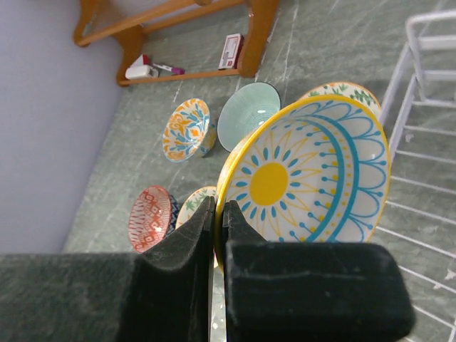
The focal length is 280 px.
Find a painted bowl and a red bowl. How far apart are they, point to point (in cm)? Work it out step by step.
Painted bowl: at (190, 132), depth ≈ 54.9 cm
Red bowl: at (149, 220), depth ≈ 53.5 cm
Difference across the image ≈ 18.7 cm
Depth difference = 54.9 − 53.5 = 1.4 cm
Distance = √(difference across the image² + depth difference²) = √(18.7² + 1.4²) = 18.8 cm
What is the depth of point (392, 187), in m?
0.315
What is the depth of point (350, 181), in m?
0.191
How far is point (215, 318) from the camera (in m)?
0.093
